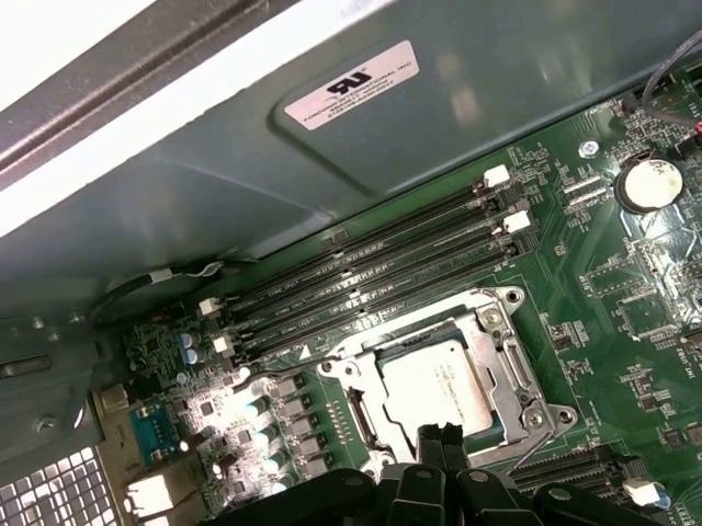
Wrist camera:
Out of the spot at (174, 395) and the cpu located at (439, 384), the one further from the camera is the spot at (174, 395).
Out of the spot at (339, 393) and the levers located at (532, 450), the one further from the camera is the spot at (339, 393).
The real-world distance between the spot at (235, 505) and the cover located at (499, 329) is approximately 165 mm.
